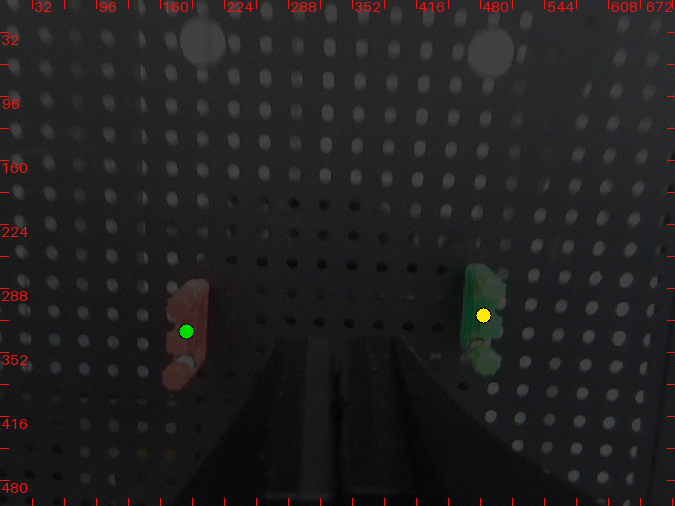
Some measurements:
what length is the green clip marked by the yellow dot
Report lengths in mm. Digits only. 56
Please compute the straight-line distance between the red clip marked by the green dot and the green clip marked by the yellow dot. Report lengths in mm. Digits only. 145
